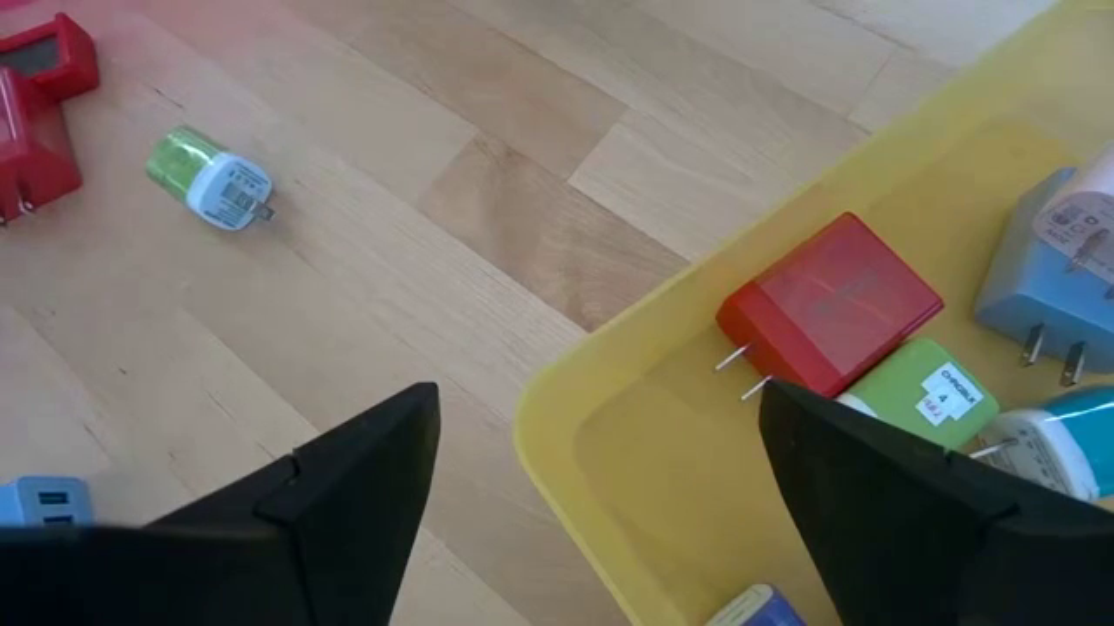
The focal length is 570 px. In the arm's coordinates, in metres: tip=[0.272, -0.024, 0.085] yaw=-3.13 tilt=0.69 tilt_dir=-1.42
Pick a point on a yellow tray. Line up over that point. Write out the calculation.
Yellow tray: pixel (636, 432)
Where the gripper would land: (618, 454)
Offset right in the picture: about 0.007 m
Offset up in the picture: about 0.008 m
Picture right, in the arm's axes = (cos(yaw), sin(yaw)) = (cos(-3.13), sin(-3.13)) = (-1.000, -0.012)
Picture up, in the arm's axes = (-sin(yaw), cos(yaw)) = (0.012, -1.000)
Move = offset right * picture right + offset up * picture up = 0.007 * (-1.000, -0.012) + 0.008 * (0.012, -1.000) = (-0.007, -0.008) m
Goal = tip + move = (0.272, -0.024) + (-0.007, -0.008) = (0.265, -0.032) m
Distance to move = sqrt((-0.007)^2 + (-0.008)^2) = 0.011 m
Already lined up (within 0.02 m)? 0.011 < 0.02, so yes
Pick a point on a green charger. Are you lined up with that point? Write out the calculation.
Green charger: pixel (918, 392)
Where the gripper would land: (618, 454)
Offset right in the picture: about 0.091 m
Offset up in the picture: about 0.015 m
Picture right, in the arm's axes = (cos(yaw), sin(yaw)) = (cos(-3.13), sin(-3.13)) = (-1.000, -0.012)
Picture up, in the arm's axes = (-sin(yaw), cos(yaw)) = (0.012, -1.000)
Move = offset right * picture right + offset up * picture up = 0.091 * (-1.000, -0.012) + 0.015 * (0.012, -1.000) = (-0.091, -0.016) m
Goal = tip + move = (0.272, -0.024) + (-0.091, -0.016) = (0.181, -0.040) m
Distance to move = sqrt((-0.091)^2 + (-0.016)^2) = 0.092 m
Lined up (within 0.02 m)? 0.092 >= 0.02, so no
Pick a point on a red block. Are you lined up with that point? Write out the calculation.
Red block: pixel (832, 305)
Where the gripper would land: (618, 454)
Offset right in the picture: about 0.073 m
Offset up in the picture: about 0.044 m
Picture right, in the arm's axes = (cos(yaw), sin(yaw)) = (cos(-3.13), sin(-3.13)) = (-1.000, -0.012)
Picture up, in the arm's axes = (-sin(yaw), cos(yaw)) = (0.012, -1.000)
Move = offset right * picture right + offset up * picture up = 0.073 * (-1.000, -0.012) + 0.044 * (0.012, -1.000) = (-0.072, -0.045) m
Goal = tip + move = (0.272, -0.024) + (-0.072, -0.045) = (0.200, -0.069) m
Distance to move = sqrt((-0.072)^2 + (-0.045)^2) = 0.085 m
Lined up (within 0.02 m)? 0.085 >= 0.02, so no
